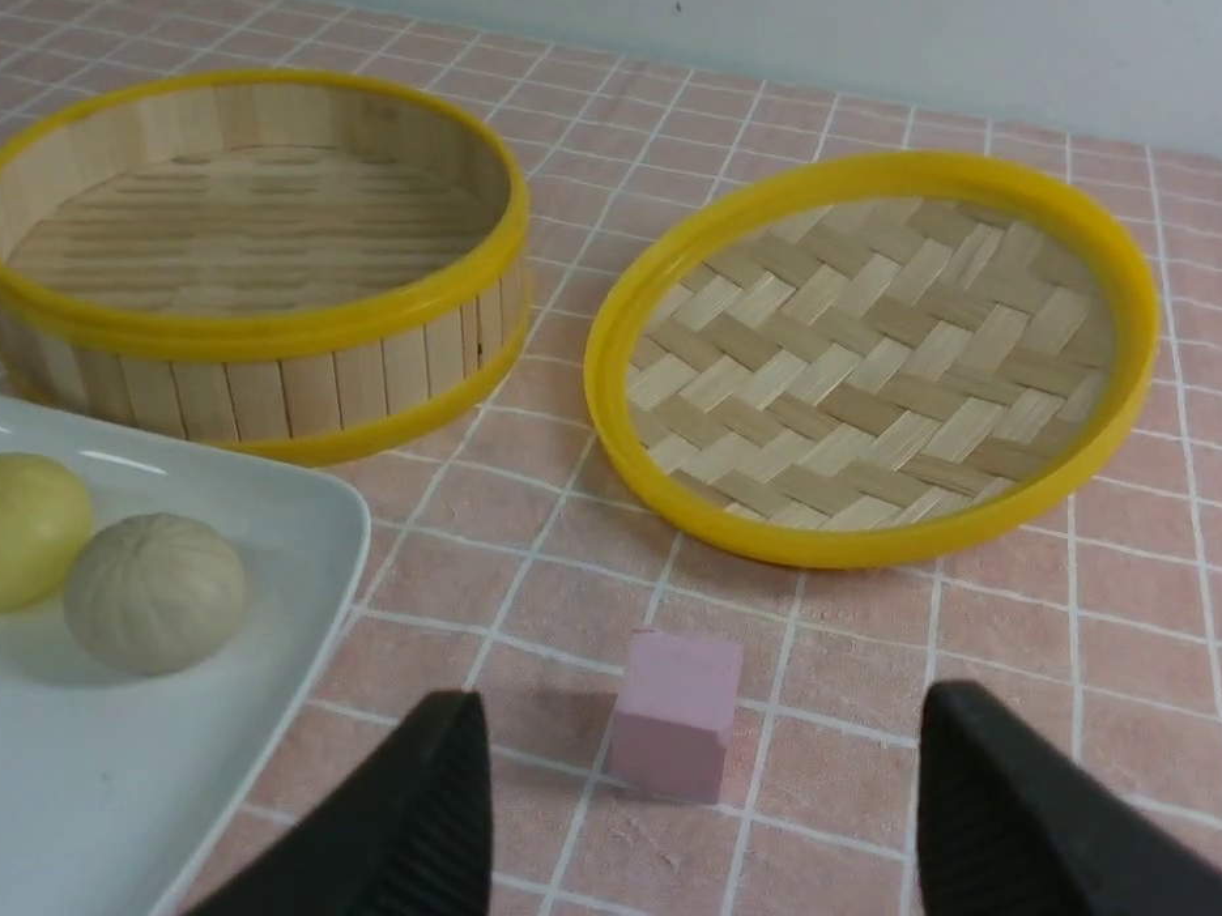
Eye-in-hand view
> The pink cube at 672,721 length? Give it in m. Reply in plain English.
Roughly 0.048 metres.
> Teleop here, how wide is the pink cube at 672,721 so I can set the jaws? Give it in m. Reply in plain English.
It measures about 0.034 metres.
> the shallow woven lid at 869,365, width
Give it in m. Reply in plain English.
I'd put it at 0.192 metres.
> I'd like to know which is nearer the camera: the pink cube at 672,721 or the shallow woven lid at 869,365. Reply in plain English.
Looks like the pink cube.
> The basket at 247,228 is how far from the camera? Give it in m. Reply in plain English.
I'd estimate 0.540 metres.
